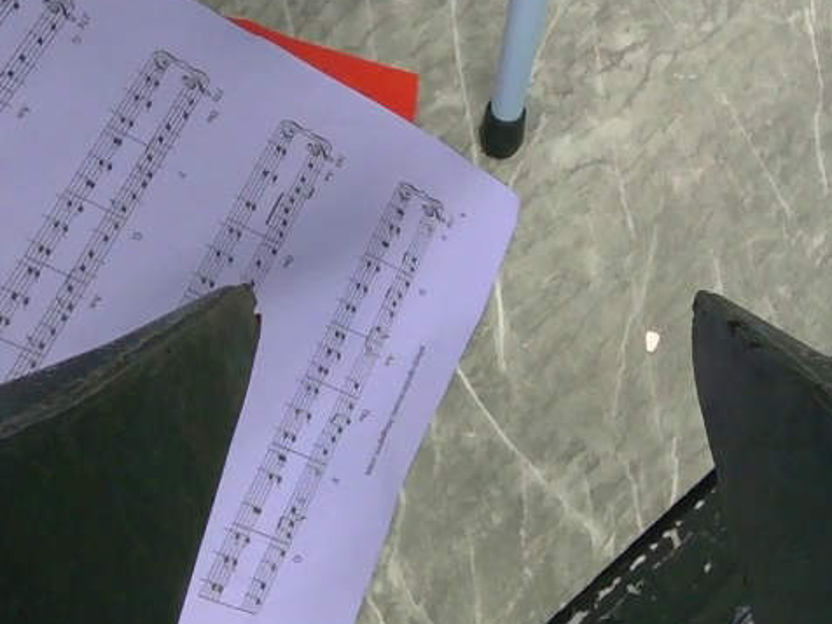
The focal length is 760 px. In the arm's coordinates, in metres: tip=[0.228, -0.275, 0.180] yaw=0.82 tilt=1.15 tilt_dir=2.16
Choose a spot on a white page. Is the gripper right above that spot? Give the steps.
White page: pixel (0, 74)
Going straight down, the gripper lands at: (298, 336)
Gap right in the picture ≈ -0.108 m
Gap up in the picture ≈ 0.085 m
Picture right, in the arm's axes = (cos(yaw), sin(yaw)) = (cos(0.82), sin(0.82)) = (0.682, 0.731)
Picture up, in the arm's axes = (-sin(yaw), cos(yaw)) = (-0.731, 0.682)
Move = gap right * picture right + gap up * picture up = -0.108 * (0.682, 0.731) + 0.085 * (-0.731, 0.682) = (-0.136, -0.021) m
Goal = tip + move = (0.228, -0.275) + (-0.136, -0.021) = (0.092, -0.296) m
Distance to move = sqrt((-0.136)^2 + (-0.021)^2) = 0.138 m
Lined up (within 0.02 m)? 0.138 >= 0.02, so no
